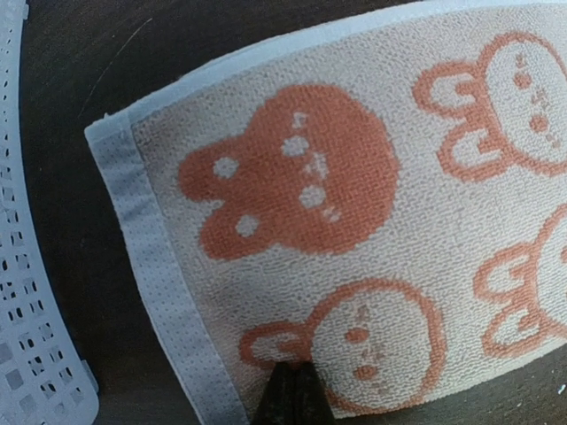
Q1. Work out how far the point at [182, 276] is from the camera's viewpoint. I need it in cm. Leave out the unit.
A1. 9.5

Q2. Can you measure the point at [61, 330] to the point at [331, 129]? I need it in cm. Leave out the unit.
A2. 13.6

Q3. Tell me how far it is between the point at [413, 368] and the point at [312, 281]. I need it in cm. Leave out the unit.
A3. 4.5

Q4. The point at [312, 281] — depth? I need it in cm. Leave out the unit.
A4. 8.8

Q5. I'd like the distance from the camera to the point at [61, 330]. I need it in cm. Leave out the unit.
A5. 9.8

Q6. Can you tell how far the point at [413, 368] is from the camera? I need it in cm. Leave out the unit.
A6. 8.3

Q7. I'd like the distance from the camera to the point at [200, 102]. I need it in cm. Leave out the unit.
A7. 9.0

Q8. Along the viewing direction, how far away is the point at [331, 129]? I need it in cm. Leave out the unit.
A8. 8.5

